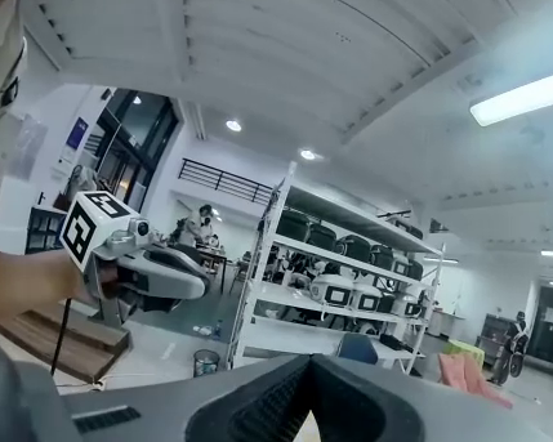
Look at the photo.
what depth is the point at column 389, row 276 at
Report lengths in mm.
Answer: About 1548 millimeters
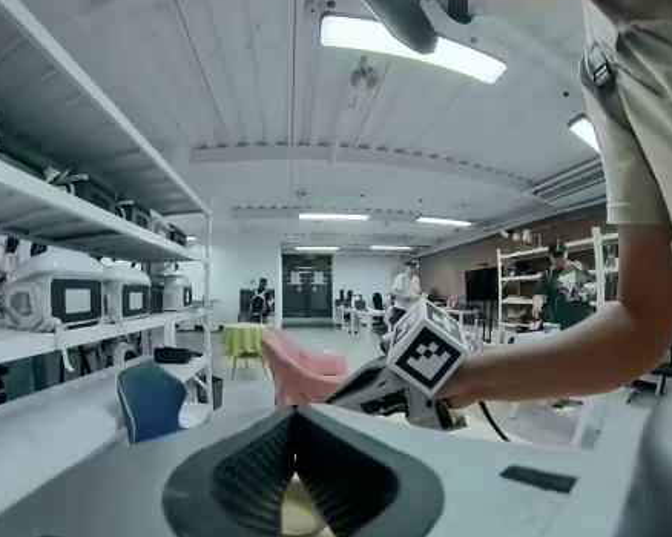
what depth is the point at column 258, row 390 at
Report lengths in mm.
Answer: About 2411 millimeters
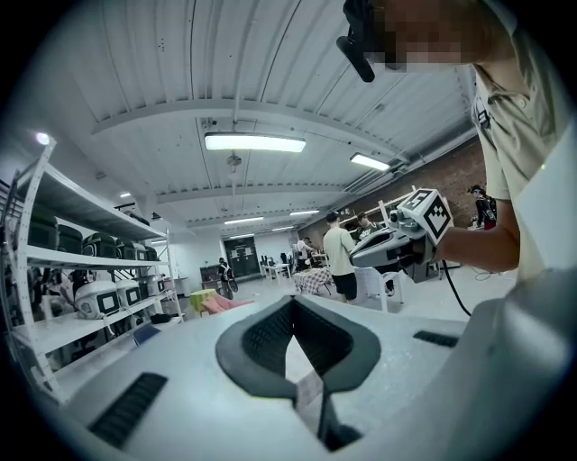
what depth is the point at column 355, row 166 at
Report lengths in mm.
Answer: About 3040 millimeters
